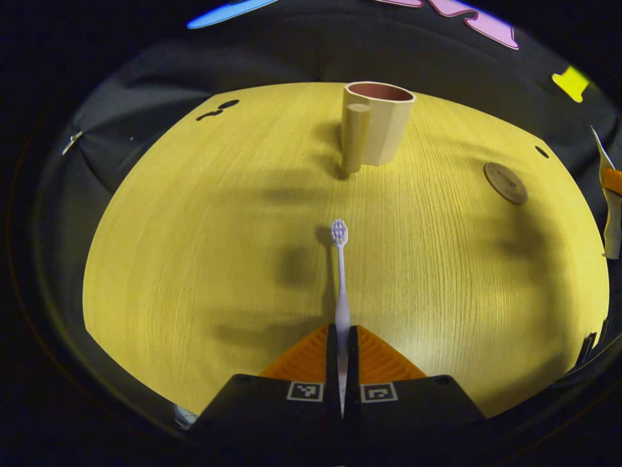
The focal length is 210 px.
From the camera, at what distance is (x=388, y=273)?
0.170 metres

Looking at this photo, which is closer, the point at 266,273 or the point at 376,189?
the point at 266,273

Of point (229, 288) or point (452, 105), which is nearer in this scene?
point (229, 288)

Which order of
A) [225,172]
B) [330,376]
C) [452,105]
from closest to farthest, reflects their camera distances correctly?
[330,376] < [225,172] < [452,105]

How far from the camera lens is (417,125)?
0.277 metres

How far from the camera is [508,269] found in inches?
5.92

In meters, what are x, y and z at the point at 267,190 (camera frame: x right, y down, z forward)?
(-0.050, -0.055, 0.226)

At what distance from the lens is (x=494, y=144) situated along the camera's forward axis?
0.257 metres

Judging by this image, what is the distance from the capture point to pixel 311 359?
0.303ft

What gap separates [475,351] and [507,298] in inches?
3.06

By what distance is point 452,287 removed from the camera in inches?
6.08

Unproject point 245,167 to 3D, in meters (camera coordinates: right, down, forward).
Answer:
(-0.088, -0.097, 0.250)

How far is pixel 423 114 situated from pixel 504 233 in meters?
0.300

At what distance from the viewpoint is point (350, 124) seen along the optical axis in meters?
0.152

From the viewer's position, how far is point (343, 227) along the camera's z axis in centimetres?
17.3

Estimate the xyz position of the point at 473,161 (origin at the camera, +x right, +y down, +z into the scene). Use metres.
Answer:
(0.244, -0.131, 0.229)

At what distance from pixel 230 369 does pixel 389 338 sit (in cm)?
14.6

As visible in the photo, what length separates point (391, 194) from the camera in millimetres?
210

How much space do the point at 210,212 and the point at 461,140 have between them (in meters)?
0.407

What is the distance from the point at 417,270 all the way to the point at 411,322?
54 mm

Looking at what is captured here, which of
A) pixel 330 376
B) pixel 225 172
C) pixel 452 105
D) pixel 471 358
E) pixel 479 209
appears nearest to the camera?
pixel 330 376

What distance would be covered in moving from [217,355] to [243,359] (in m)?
0.028

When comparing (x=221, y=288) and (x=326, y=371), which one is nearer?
(x=326, y=371)
